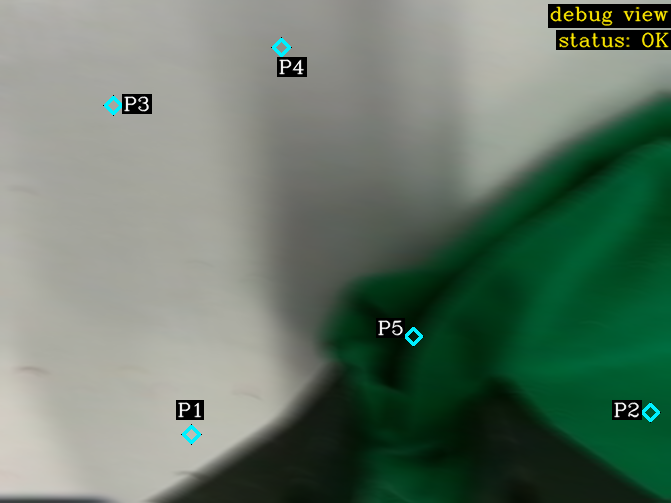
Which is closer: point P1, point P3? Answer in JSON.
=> {"estimate": "point P3"}
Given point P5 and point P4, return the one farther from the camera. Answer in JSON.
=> {"estimate": "point P5"}
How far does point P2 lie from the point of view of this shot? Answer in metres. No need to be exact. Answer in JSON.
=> {"estimate_m": 0.14}
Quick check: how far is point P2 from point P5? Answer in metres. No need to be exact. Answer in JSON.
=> {"estimate_m": 0.05}
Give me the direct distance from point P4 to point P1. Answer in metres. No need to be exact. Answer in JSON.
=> {"estimate_m": 0.08}
